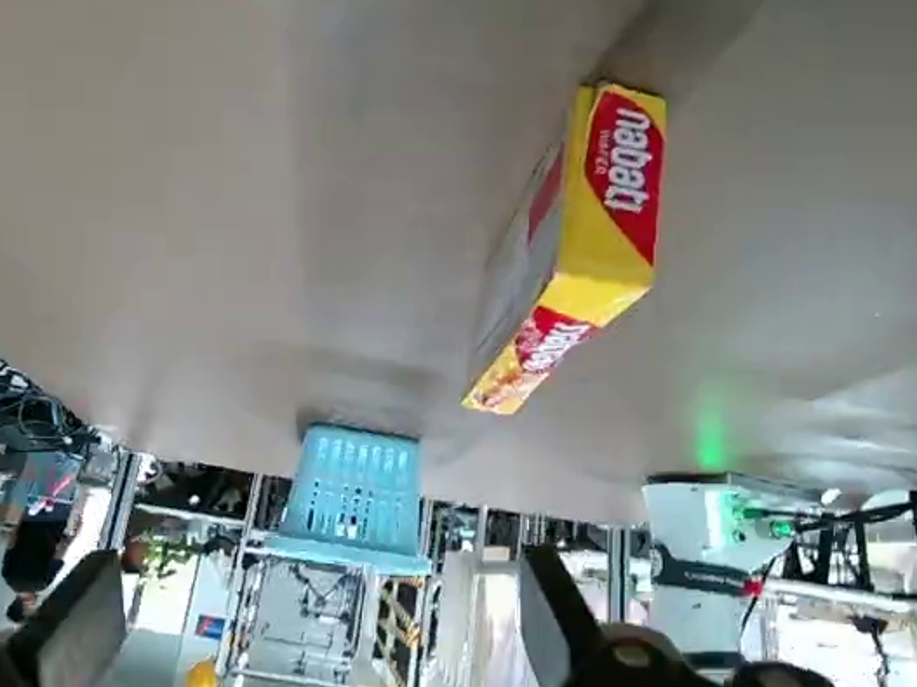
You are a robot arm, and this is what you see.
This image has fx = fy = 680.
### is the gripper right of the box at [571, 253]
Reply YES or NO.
NO

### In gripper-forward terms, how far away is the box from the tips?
10.3 centimetres

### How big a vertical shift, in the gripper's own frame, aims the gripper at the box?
up: 6.7 centimetres

